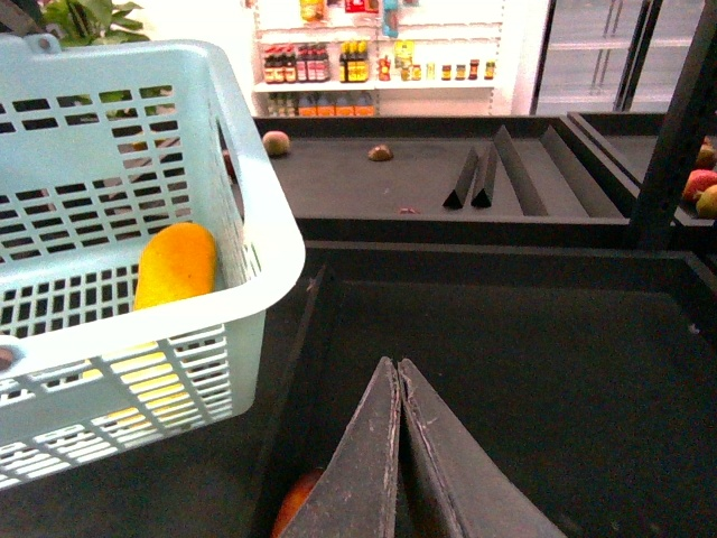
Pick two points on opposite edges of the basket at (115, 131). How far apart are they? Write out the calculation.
True size ≈ 30.0 cm
Edge pixels: (152, 43), (152, 439)
Size in the image = 439 - 43 = 396 px
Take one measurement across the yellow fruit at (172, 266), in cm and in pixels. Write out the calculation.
True size ≈ 6.3 cm
Edge pixels: (139, 266), (215, 266)
Size in the image = 215 - 139 = 76 px
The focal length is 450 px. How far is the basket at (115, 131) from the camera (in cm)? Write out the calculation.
Distance from the camera = focal length × true size / size in the image = 450 × 30.0 / 396 = 34.1 cm
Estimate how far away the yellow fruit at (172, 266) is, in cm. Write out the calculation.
Distance from the camera = focal length × true size / size in the image = 450 × 6.3 / 76 = 37.3 cm
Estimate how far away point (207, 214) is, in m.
0.435
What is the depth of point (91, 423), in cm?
25.0
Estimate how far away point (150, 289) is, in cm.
35.6
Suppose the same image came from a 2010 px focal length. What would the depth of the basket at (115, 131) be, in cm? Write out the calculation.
Distance from the camera = focal length × true size / size in the image = 2010 × 30.0 / 396 = 152.3 cm
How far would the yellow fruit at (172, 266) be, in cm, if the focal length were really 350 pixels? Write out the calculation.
Distance from the camera = focal length × true size / size in the image = 350 × 6.3 / 76 = 29.0 cm
